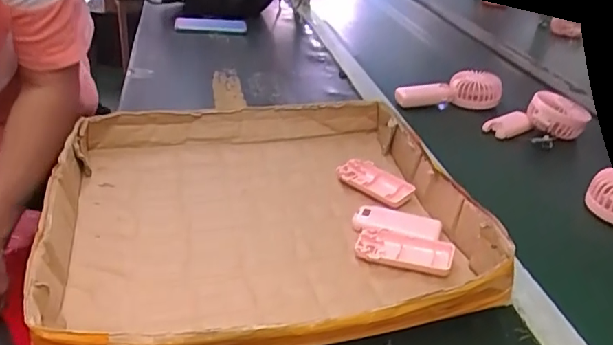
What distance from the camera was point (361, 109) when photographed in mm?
715

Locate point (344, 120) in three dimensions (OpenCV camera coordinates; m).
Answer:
(0.051, -0.070, 0.719)

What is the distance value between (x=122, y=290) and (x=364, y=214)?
0.841 ft

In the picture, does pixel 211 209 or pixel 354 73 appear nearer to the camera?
pixel 211 209

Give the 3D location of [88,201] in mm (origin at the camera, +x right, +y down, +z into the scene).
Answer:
(-239, 31, 587)

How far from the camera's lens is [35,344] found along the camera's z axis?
14.73 inches

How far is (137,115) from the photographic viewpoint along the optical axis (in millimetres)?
651

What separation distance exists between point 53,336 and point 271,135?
1.294 ft

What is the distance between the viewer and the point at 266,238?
56.5 cm

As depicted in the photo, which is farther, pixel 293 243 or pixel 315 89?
pixel 315 89

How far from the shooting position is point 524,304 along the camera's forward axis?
499mm

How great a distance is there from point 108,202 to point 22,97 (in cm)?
21.7

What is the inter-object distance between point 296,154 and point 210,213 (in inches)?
5.61

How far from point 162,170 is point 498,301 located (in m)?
0.402

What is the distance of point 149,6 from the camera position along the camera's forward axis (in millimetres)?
1134

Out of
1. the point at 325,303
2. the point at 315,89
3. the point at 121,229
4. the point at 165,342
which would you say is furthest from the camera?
the point at 315,89

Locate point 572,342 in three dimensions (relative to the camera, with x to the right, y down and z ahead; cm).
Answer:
(22.7, 14.5, 45.8)

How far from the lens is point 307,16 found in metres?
1.421

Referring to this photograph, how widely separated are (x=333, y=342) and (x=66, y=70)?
0.466m

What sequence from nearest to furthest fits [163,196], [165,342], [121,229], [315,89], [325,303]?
[165,342] < [325,303] < [121,229] < [163,196] < [315,89]

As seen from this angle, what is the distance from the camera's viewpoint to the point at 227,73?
0.903 metres

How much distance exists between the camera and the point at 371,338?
44.8 cm

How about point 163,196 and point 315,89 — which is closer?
point 163,196
